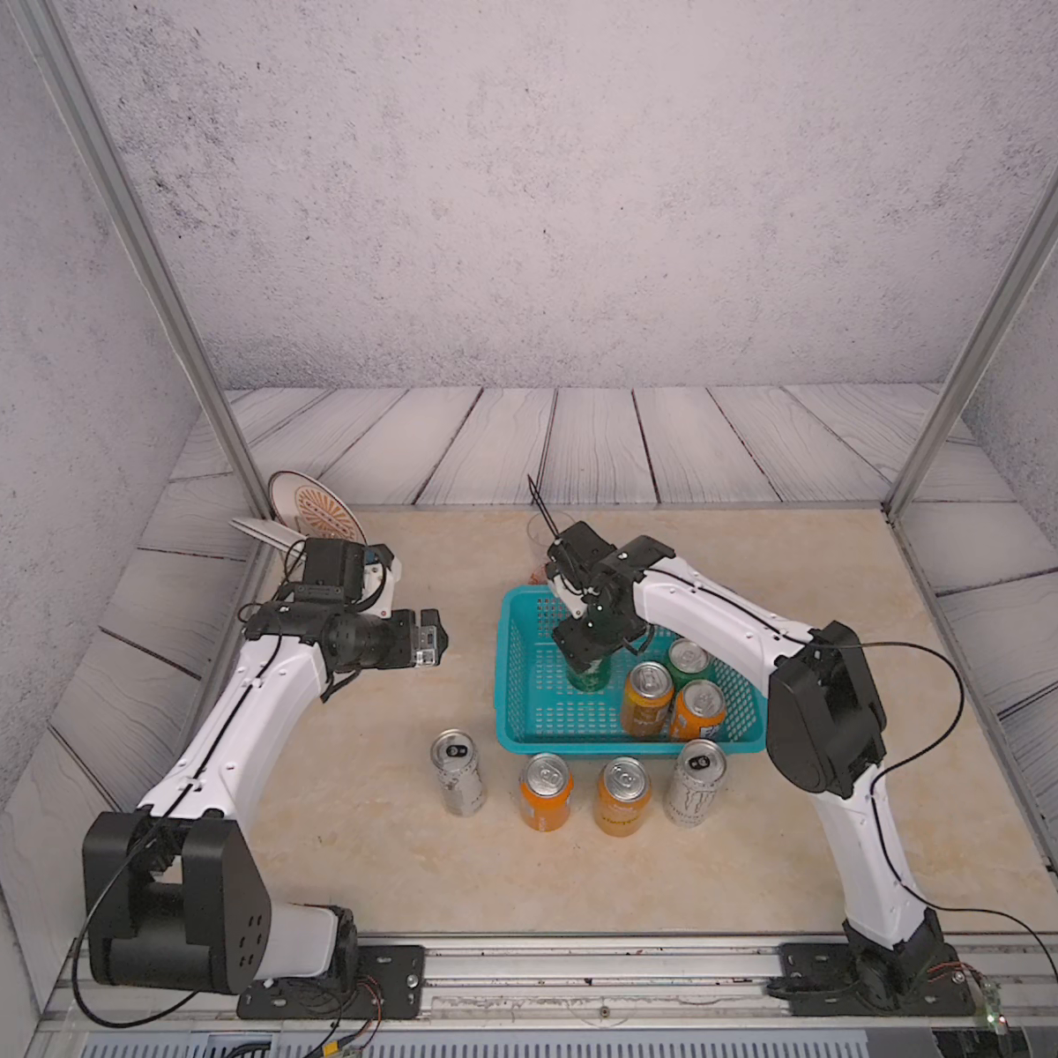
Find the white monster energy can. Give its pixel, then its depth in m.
(696, 778), 0.765 m
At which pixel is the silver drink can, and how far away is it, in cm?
(454, 752), 77.9 cm
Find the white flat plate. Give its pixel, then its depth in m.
(267, 534), 0.920 m
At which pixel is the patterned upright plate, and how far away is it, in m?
(299, 502), 1.059 m
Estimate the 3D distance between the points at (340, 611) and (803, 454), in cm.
89.0
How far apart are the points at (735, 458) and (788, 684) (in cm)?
72.2
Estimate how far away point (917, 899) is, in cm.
63.5
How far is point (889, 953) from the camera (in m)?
0.631
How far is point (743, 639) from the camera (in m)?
0.594
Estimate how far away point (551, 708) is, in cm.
97.3
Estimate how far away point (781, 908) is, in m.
0.802
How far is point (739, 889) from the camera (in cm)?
81.4
